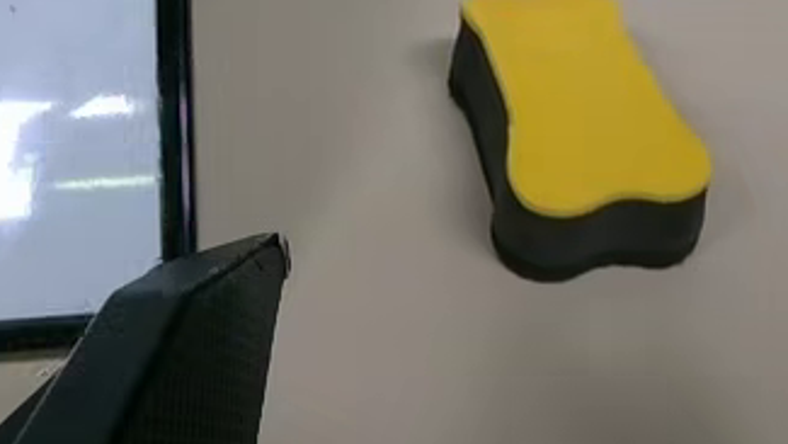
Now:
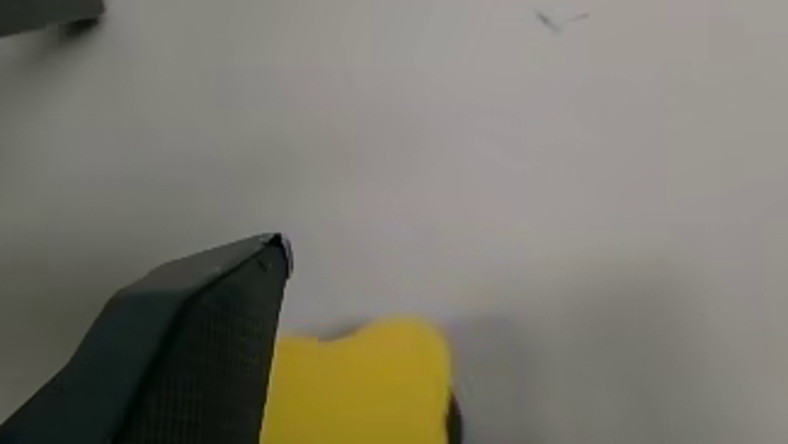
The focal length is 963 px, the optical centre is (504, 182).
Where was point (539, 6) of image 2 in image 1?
out of view
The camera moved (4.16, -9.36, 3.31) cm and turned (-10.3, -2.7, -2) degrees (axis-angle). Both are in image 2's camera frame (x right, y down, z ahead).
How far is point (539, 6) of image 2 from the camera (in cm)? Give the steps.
Same point in image 1: out of view, so can't triangulate
Estimated depth ≈ 22.3 cm
